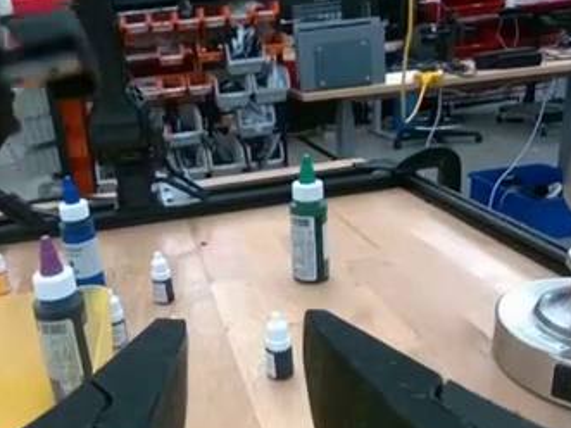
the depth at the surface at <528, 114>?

It's roughly 430.7 cm from the lens.

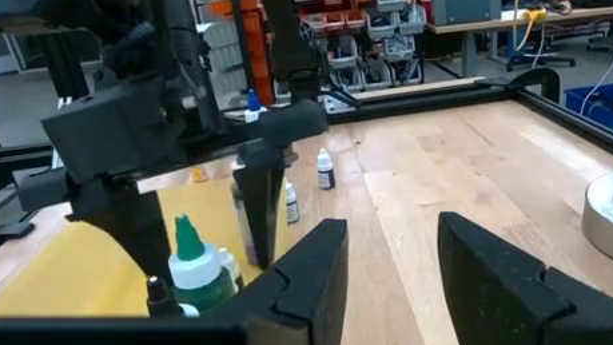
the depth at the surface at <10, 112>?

It's roughly 361.9 cm from the lens.

